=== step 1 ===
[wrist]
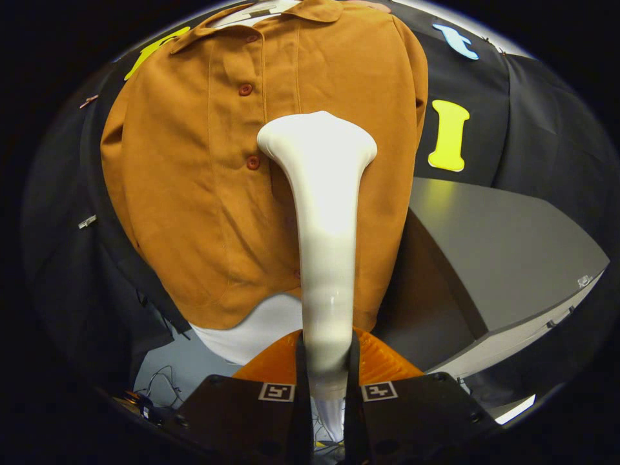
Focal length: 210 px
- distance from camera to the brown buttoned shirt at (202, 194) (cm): 22.2
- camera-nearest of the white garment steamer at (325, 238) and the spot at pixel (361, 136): white garment steamer at (325, 238)
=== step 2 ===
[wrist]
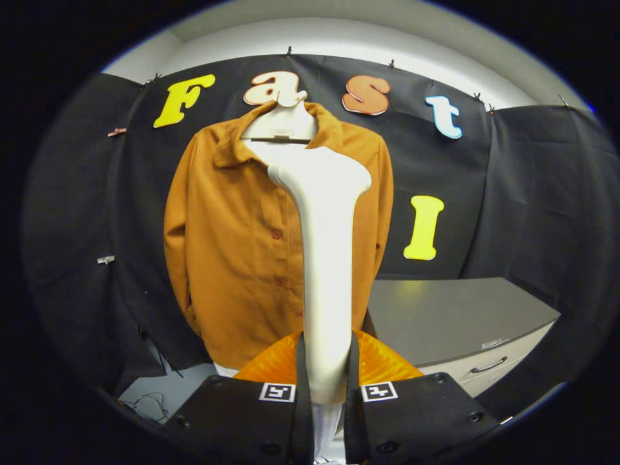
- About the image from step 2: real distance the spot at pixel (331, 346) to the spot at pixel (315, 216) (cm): 8.7
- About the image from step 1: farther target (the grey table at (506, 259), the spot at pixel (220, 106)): spot at pixel (220, 106)
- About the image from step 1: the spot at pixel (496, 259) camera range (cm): 13.0
